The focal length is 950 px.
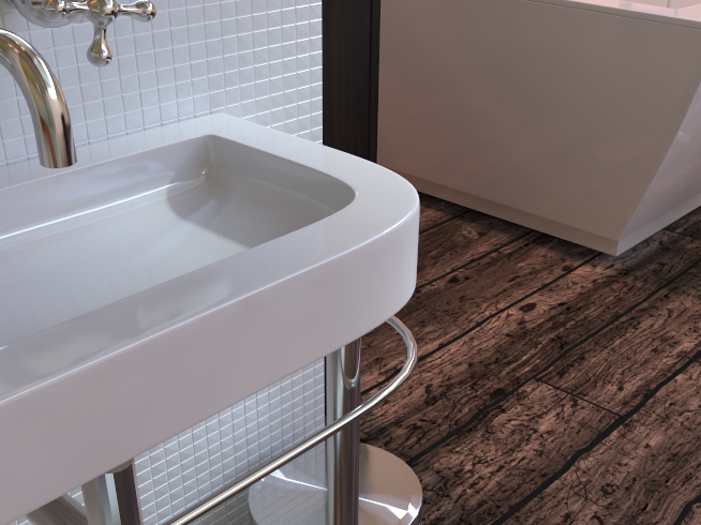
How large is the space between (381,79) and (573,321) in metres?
0.91

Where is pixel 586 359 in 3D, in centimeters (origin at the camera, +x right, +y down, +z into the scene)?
(50, 21, 200)

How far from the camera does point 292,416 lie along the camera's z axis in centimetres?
130

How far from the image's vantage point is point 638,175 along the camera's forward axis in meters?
2.19

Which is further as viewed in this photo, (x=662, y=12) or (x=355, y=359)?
(x=662, y=12)

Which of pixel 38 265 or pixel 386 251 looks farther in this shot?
pixel 38 265

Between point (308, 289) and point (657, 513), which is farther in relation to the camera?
point (657, 513)

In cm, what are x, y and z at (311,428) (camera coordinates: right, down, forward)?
(-5, 23, 134)

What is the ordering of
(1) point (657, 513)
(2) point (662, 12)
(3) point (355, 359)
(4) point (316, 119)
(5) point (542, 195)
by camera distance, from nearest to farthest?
1. (3) point (355, 359)
2. (4) point (316, 119)
3. (1) point (657, 513)
4. (2) point (662, 12)
5. (5) point (542, 195)

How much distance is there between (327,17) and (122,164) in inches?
25.1

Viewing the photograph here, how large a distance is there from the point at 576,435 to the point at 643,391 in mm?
221

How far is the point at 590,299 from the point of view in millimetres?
2239

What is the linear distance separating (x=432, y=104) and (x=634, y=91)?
601 mm

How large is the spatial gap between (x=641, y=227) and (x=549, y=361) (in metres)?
0.64

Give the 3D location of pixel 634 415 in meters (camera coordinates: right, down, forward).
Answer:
(0.55, 0.30, 1.82)

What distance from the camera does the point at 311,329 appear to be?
691mm

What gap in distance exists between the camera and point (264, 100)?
104 centimetres

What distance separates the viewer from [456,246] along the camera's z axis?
250 cm

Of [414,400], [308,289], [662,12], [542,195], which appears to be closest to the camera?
[308,289]

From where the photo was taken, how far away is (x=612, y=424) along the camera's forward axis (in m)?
1.79

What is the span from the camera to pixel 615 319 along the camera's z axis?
2.15 metres

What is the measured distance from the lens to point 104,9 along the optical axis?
0.71m

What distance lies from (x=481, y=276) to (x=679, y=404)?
638 mm
